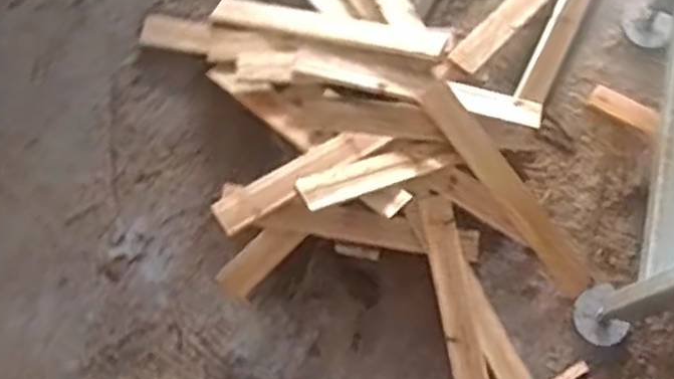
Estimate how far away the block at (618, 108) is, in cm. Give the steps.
Edges: (590, 92), (658, 127)
True size ≈ 16.5 cm
Apparent size = √((658 - 590)² + (127 - 92)²) = 76 px
Focal length ≈ 750 px
Distance from the camera = focal length · true size / apparent size = 750 · 16.5 / 76 = 162.8 cm
